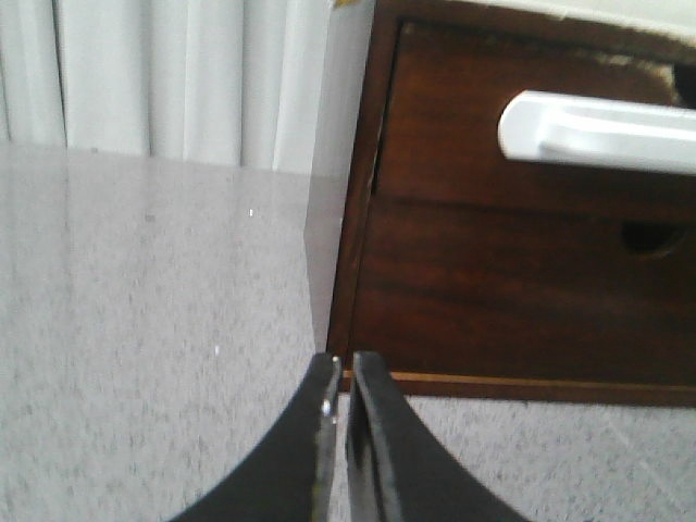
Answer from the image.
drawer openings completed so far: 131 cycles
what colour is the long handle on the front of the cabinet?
white
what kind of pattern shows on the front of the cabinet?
it has a dark brown wood grain pattern.
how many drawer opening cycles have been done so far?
131 cycles
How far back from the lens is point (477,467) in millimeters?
~268 millimeters
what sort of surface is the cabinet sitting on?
a grey speckled surface
